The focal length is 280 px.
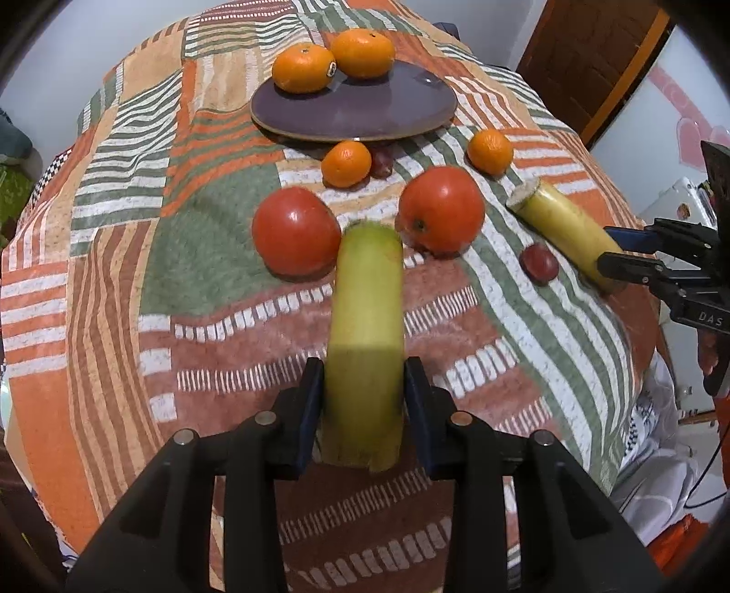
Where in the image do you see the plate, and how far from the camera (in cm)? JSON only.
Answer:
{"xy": [393, 114], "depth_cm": 21.0}

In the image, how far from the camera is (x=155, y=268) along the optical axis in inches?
5.57

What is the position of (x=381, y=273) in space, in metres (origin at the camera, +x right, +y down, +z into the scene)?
(0.007, -0.009, 0.119)

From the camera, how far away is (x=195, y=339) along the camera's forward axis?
0.129 m

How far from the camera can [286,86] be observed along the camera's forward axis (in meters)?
0.206

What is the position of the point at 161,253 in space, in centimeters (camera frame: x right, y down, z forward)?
(-13.9, -2.8, 15.2)

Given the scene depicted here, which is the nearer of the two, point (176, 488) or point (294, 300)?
point (176, 488)

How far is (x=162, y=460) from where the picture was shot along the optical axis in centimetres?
5.0

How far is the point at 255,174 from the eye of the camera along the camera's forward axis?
17.3cm

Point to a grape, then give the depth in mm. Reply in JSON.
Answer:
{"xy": [539, 261], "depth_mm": 146}

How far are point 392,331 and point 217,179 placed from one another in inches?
6.45

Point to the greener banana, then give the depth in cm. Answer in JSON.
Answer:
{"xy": [367, 310], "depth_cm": 11.0}

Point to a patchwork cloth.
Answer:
(114, 274)

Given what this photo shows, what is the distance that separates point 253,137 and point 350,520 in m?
0.263

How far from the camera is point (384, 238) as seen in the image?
133mm

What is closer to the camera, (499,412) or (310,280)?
(499,412)

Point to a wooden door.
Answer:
(593, 55)

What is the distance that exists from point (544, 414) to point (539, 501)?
0.275 ft

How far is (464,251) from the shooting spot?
16.2cm

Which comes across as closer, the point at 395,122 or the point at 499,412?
the point at 499,412

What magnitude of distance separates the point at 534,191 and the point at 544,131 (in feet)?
0.621

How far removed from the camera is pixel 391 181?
184mm
